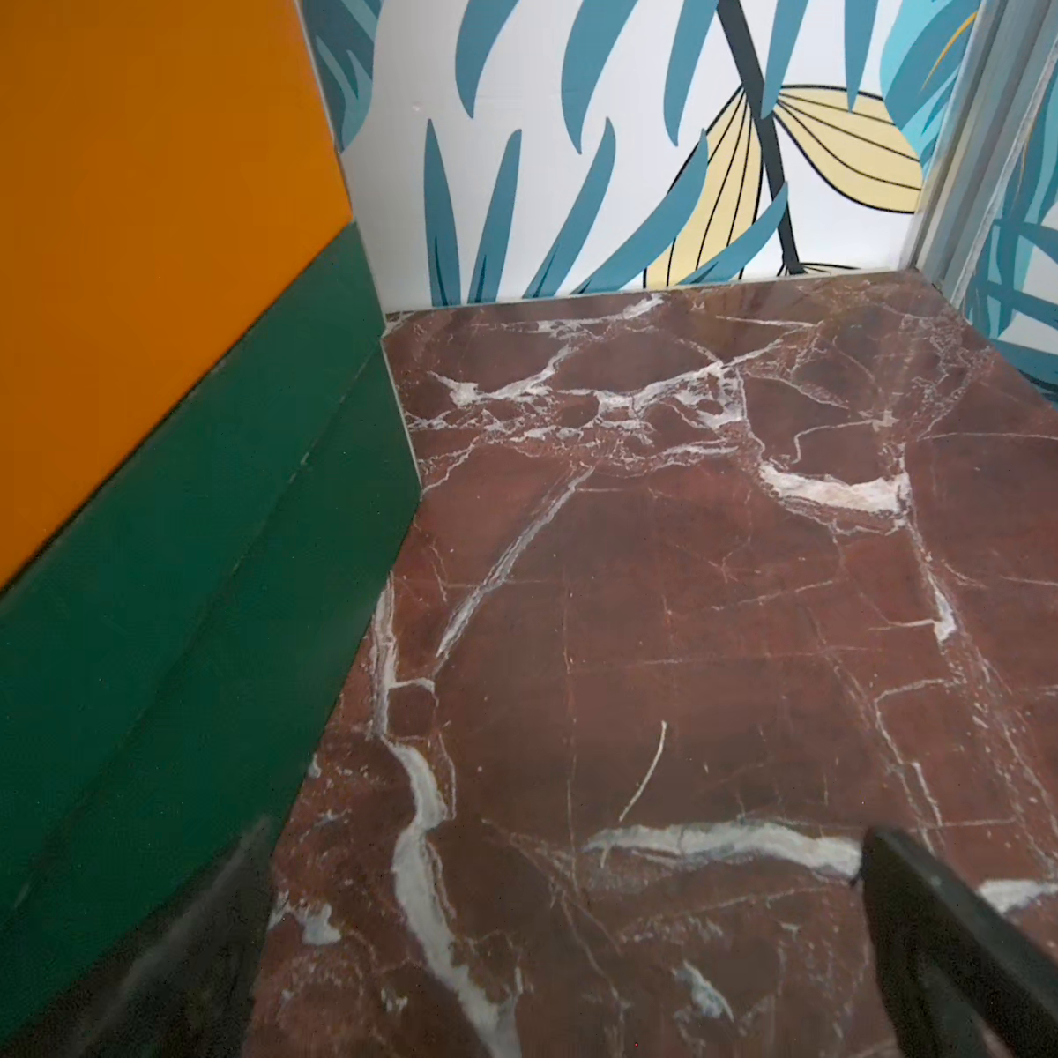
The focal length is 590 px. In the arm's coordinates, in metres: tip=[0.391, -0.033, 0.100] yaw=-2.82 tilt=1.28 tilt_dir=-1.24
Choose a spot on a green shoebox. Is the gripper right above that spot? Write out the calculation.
Green shoebox: pixel (118, 642)
Going straight down, the gripper lands at: (580, 991)
Error right in the image: about -0.091 m
Error up in the image: about 0.037 m
Image right, in the arm's axes = (cos(yaw), sin(yaw)) = (cos(-2.82), sin(-2.82)) = (-0.949, -0.316)
Image up, in the arm's axes = (-sin(yaw), cos(yaw)) = (0.316, -0.949)
Move = error right * image right + error up * image up = -0.091 * (-0.949, -0.316) + 0.037 * (0.316, -0.949) = (0.098, -0.006) m
New position = tip + move = (0.391, -0.033) + (0.098, -0.006) = (0.489, -0.039) m
Distance to move = sqrt(0.098^2 + (-0.006)^2) = 0.098 m
Lined up (within 0.02 m)? 0.098 >= 0.02, so no
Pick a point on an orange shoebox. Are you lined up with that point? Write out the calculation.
Orange shoebox: pixel (8, 274)
Going straight down, the gripper lands at: (580, 991)
Error right in the image: about -0.086 m
Error up in the image: about 0.058 m
Image right, in the arm's axes = (cos(yaw), sin(yaw)) = (cos(-2.82), sin(-2.82)) = (-0.949, -0.316)
Image up, in the arm's axes = (-sin(yaw), cos(yaw)) = (0.316, -0.949)
Move = error right * image right + error up * image up = -0.086 * (-0.949, -0.316) + 0.058 * (0.316, -0.949) = (0.100, -0.028) m
New position = tip + move = (0.391, -0.033) + (0.100, -0.028) = (0.491, -0.061) m
Distance to move = sqrt(0.100^2 + (-0.028)^2) = 0.104 m
Lined up (within 0.02 m)? 0.104 >= 0.02, so no
